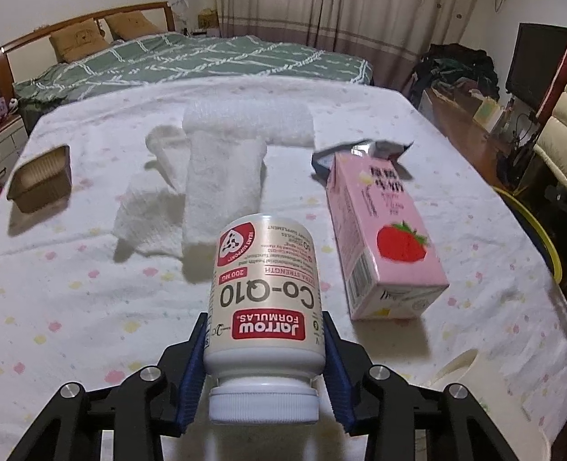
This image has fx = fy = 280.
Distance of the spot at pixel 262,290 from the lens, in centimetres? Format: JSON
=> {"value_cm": 9.3}
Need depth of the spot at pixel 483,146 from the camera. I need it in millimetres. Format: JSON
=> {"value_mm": 1052}
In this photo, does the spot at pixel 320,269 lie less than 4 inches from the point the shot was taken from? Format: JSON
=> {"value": false}
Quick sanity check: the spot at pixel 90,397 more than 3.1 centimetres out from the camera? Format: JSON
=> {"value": true}
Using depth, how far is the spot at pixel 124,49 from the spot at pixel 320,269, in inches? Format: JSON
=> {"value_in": 89.6}
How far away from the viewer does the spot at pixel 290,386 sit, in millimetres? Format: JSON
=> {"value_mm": 78}
